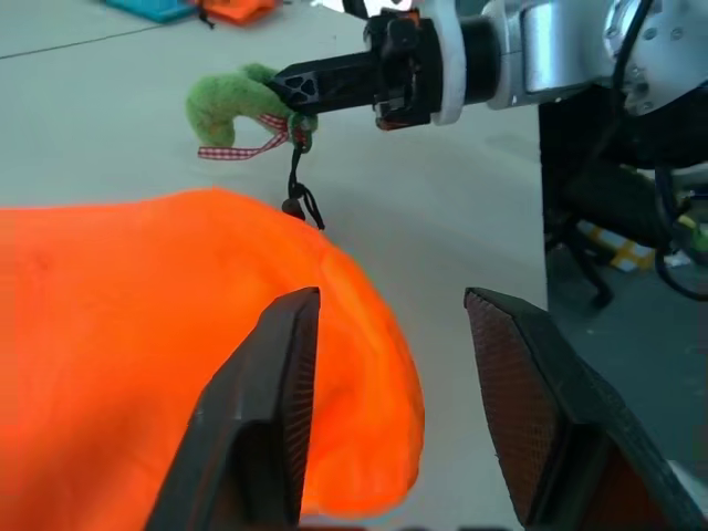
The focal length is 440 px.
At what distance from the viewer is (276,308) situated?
0.088 meters

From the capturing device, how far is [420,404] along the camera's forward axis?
5.31 inches

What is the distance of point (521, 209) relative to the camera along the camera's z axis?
35.4 cm

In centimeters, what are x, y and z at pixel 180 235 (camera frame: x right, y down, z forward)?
(-6.6, -1.3, 17.0)

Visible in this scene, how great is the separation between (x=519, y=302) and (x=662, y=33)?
214 millimetres

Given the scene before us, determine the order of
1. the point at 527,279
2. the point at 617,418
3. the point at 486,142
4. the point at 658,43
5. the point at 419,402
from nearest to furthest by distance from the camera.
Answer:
1. the point at 617,418
2. the point at 419,402
3. the point at 658,43
4. the point at 527,279
5. the point at 486,142

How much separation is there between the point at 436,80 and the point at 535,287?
14.2 cm

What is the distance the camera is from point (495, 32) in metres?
0.238

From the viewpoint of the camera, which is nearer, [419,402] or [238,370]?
[238,370]

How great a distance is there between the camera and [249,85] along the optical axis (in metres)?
0.221

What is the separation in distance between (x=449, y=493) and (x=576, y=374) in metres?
0.103

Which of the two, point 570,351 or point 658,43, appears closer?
point 570,351

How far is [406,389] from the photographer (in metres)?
0.133

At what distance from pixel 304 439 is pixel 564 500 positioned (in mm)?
42

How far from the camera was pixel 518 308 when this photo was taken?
83 millimetres

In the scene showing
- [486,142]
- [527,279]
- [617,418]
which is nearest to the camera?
[617,418]

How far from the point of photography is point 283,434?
63 mm

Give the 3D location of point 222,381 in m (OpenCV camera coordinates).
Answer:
(-0.020, 0.018, 0.069)

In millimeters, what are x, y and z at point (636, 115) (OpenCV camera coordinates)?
(157, -84, 237)

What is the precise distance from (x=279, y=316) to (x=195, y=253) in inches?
3.78

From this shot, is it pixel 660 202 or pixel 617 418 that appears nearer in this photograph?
pixel 617 418

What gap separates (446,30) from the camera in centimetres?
22.4
